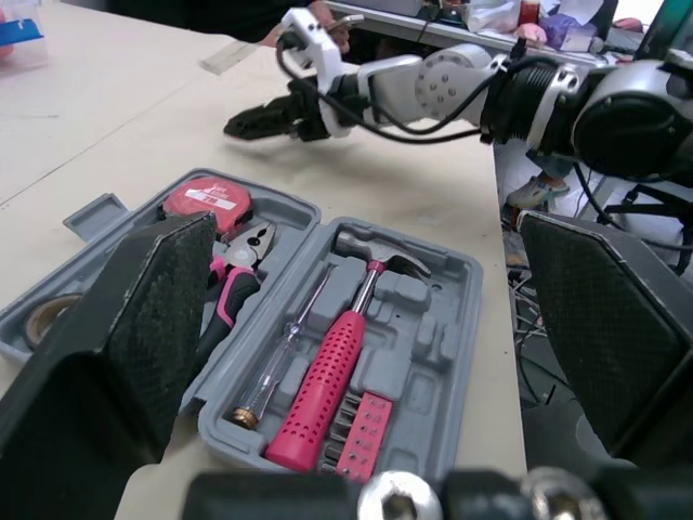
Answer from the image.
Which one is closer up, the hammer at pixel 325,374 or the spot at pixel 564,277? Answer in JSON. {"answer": "spot at pixel 564,277"}
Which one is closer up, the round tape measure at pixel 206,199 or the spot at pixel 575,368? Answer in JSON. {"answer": "spot at pixel 575,368"}
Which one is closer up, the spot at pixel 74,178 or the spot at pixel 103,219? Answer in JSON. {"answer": "spot at pixel 103,219"}
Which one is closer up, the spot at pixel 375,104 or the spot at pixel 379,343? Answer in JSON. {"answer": "spot at pixel 379,343"}
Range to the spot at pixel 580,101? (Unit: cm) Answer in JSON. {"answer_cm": 30.6}
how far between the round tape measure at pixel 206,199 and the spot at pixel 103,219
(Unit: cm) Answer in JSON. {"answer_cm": 7.2}
